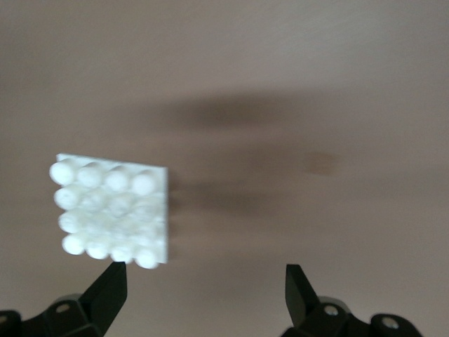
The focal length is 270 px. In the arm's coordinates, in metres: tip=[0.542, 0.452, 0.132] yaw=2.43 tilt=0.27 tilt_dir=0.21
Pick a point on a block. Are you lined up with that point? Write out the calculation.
Block: pixel (114, 201)
Going straight down, the gripper lands at: (235, 184)
Error right in the picture ≈ -0.127 m
Error up in the picture ≈ -0.016 m
Picture right, in the arm's axes = (cos(yaw), sin(yaw)) = (cos(2.43), sin(2.43)) = (-0.757, 0.653)
Picture up, in the arm's axes = (-sin(yaw), cos(yaw)) = (-0.653, -0.757)
Move = error right × picture right + error up × picture up = -0.127 × (-0.757, 0.653) + (-0.016) × (-0.653, -0.757) = (0.107, -0.071) m
New position = tip + move = (0.542, 0.452) + (0.107, -0.071) = (0.649, 0.381) m
Distance to move = √(0.107² + (-0.071)²) = 0.128 m
Lined up (within 0.02 m)? 0.128 ≥ 0.02, so no
